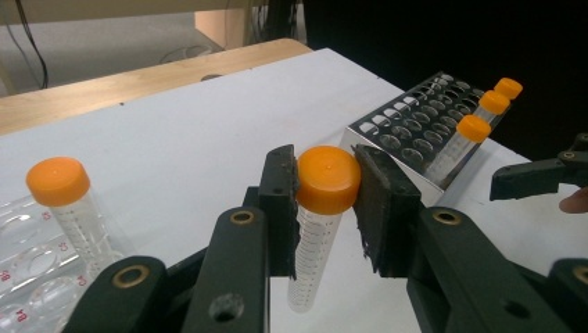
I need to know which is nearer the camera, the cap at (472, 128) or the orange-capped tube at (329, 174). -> The orange-capped tube.
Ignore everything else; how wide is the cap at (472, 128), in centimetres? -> Around 2.0 centimetres.
